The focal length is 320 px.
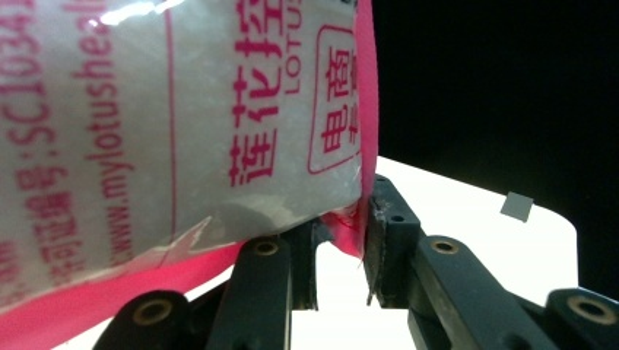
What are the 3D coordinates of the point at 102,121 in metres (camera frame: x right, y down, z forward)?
(-0.029, -0.007, 0.043)

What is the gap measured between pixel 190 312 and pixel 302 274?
0.101ft

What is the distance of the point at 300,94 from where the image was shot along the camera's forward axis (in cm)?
6.1

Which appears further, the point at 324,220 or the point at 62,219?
the point at 324,220

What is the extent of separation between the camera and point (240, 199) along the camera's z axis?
0.06 m

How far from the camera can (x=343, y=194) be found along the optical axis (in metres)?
0.08

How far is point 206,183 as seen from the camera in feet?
0.19

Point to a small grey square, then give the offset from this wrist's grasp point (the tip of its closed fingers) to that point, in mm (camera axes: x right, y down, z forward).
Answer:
(517,206), offset (161, 18, 144)

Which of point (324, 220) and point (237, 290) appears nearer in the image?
point (237, 290)

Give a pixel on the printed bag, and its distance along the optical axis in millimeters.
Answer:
(183, 110), 49 millimeters

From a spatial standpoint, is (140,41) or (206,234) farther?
(206,234)

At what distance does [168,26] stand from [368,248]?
0.225 ft

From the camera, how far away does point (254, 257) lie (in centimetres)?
6.9

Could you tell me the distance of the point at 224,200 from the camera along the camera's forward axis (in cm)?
6.2

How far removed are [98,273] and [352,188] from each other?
0.187ft

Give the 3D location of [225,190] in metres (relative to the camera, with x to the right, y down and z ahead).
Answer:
(-0.016, 0.003, 0.061)

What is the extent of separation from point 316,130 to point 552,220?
0.863 ft

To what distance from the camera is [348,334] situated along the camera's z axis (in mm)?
161

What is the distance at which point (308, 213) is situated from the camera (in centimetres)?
7.8
